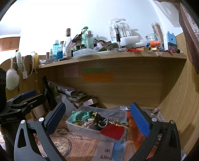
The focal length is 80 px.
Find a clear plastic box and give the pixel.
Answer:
[87,130]

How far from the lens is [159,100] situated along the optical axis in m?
0.361

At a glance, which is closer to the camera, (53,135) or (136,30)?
(53,135)

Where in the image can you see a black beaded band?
[102,123]

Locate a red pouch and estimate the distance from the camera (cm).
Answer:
(112, 131), 23.3 cm

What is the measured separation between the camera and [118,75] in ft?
1.423

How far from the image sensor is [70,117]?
1.054 feet

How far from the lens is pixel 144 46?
203 millimetres

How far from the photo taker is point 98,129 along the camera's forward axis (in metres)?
0.264

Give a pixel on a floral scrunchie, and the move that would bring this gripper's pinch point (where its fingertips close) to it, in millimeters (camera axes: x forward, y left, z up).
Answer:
[87, 123], offset (161, 46, -138)

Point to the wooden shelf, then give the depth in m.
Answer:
[111, 56], 0.213 m

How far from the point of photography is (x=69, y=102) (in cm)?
44.5

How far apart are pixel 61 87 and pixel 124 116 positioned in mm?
405

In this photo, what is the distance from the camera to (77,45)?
349 millimetres

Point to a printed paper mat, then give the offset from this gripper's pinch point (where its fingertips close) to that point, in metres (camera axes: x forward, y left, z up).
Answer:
(77, 146), offset (0.100, 0.087, -0.233)

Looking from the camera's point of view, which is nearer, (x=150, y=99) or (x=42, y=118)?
(x=42, y=118)

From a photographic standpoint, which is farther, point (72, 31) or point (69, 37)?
point (72, 31)

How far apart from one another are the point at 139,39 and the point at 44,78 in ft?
1.966

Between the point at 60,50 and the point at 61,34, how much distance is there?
1.079 feet

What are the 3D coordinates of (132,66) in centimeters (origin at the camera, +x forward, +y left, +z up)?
(39.0, -19.3, 8.5)

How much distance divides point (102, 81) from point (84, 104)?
0.181 meters

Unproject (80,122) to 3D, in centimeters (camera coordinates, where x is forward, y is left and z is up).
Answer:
(29.6, 7.5, -17.6)

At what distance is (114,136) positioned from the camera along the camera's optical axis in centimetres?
20.9
